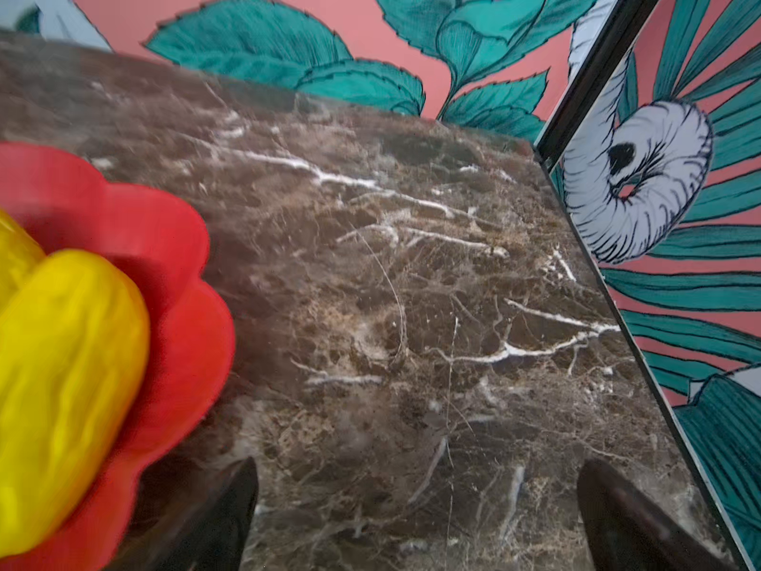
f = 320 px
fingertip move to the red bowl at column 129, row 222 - left: 0.172 m, up: 0.035 m, forward: 0.132 m
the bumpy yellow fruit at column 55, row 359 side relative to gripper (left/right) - left
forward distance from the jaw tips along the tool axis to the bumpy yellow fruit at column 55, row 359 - 0.046 m
